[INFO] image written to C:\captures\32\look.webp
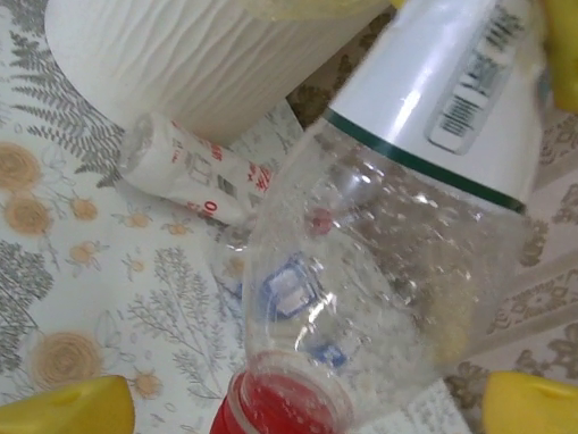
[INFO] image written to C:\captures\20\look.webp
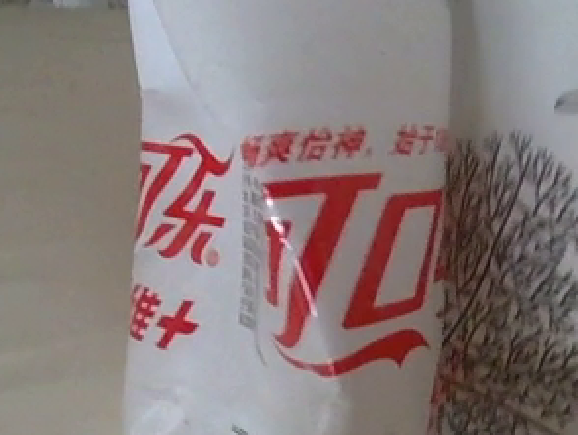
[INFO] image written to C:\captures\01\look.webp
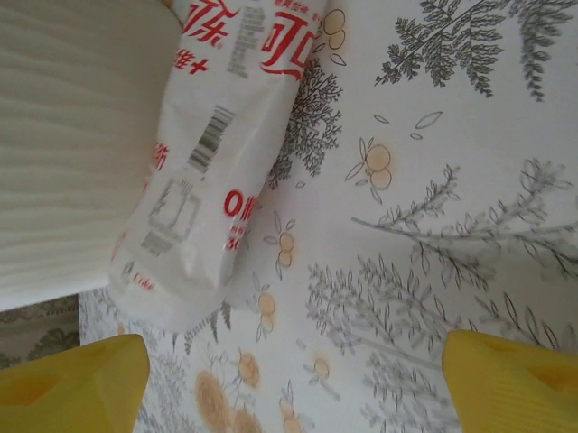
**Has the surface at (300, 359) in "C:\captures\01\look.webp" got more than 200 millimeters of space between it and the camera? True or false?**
False

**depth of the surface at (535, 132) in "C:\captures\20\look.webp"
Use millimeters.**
82 millimeters

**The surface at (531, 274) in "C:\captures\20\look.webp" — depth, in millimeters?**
85 millimeters

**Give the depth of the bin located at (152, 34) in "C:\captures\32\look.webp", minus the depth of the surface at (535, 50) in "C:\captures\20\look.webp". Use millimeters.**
253 millimeters

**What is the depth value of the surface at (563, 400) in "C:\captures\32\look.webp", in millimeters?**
73 millimeters

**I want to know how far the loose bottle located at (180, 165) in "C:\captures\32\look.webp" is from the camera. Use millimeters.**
363 millimeters

